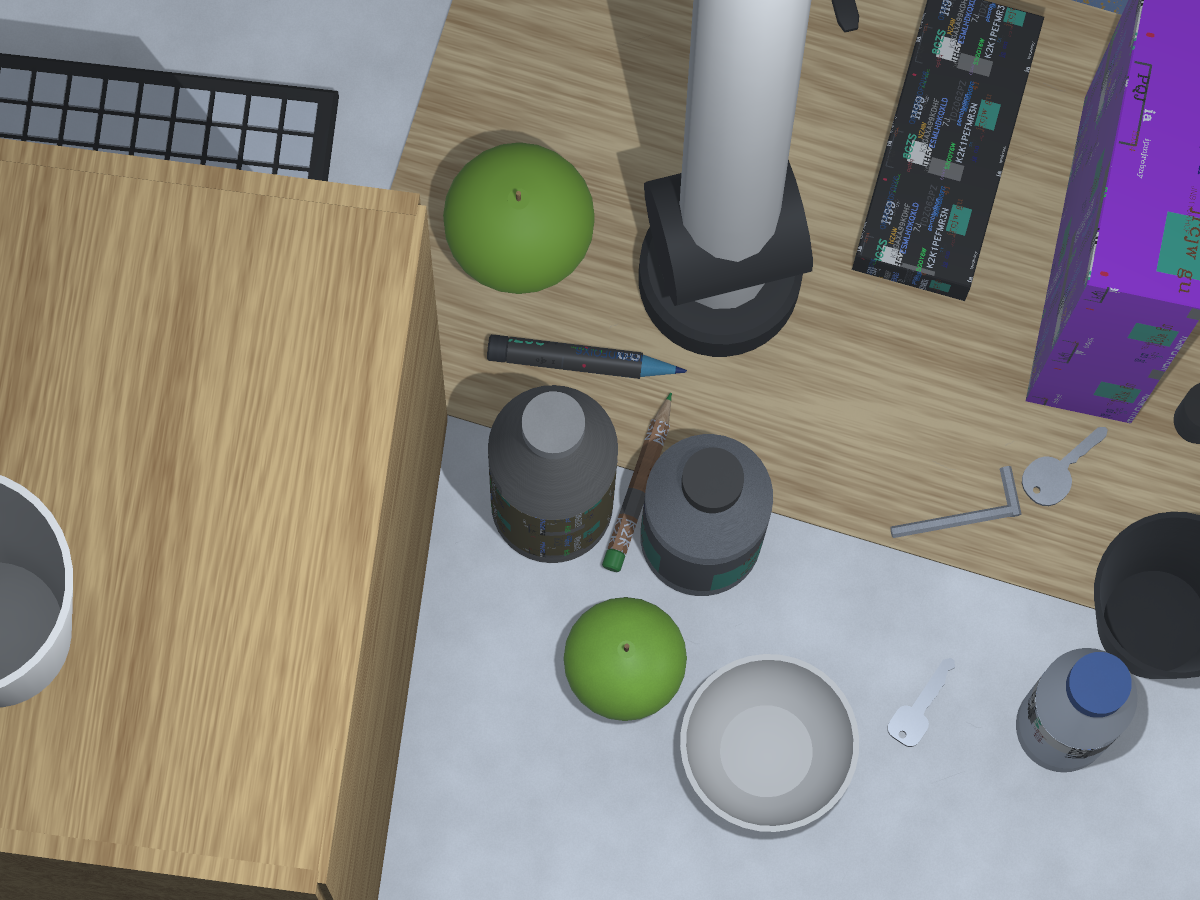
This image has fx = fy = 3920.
What depth does the camera see the bowl near 769,742 at in feet? A rough figure will do.
=> 7 feet
What distance is the pencil near 637,489 from the camera at in feet? A rough figure will do.
=> 7 feet
What's the range from the camera to the hex key near 968,516 in feet? A rough figure will do.
=> 7 feet
Depth estimate for the marker near 576,357, please. (Unit: feet) A rough figure will do.
=> 7 feet
How much distance separates the camera from the spot at 56,126 in feet? A rough figure will do.
=> 7 feet
Quick one: depth of the spot at 732,95 in feet? A rough figure will do.
=> 6 feet
Do you think the spot at 470,884 or the spot at 205,764 is closer to the camera?
=> the spot at 205,764
What's the depth to the spot at 245,862 in feet? A rough figure will do.
=> 5 feet
